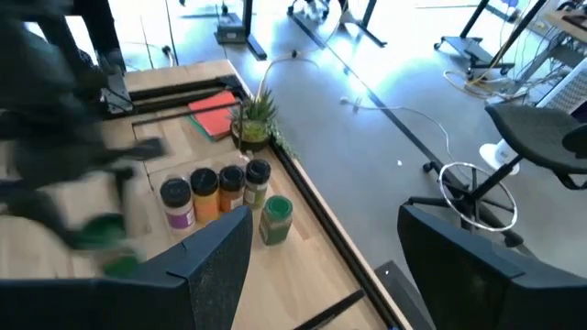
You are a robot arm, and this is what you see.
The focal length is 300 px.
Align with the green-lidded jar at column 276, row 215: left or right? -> Left
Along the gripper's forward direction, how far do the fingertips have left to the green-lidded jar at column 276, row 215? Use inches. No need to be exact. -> About 13 inches
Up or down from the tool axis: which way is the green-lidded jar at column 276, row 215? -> Down
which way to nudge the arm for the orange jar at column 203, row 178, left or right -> Left
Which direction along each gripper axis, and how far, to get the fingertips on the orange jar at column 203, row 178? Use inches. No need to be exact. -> 7 inches left, 5 inches down, 14 inches forward
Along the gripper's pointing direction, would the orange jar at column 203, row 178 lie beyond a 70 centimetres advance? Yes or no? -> No
